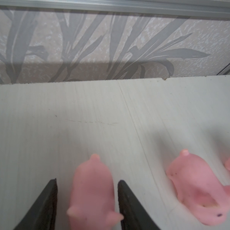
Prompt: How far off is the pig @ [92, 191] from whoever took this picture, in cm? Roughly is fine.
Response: 8 centimeters from the camera.

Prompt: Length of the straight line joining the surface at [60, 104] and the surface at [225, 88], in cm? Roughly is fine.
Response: 24 centimeters

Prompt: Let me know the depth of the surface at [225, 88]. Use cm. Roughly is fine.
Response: About 23 centimeters.

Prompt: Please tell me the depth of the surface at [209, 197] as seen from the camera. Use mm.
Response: 104 millimeters.

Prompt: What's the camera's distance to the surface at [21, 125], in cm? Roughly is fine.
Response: Approximately 11 centimeters.

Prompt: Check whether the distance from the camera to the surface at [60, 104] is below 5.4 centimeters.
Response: nope

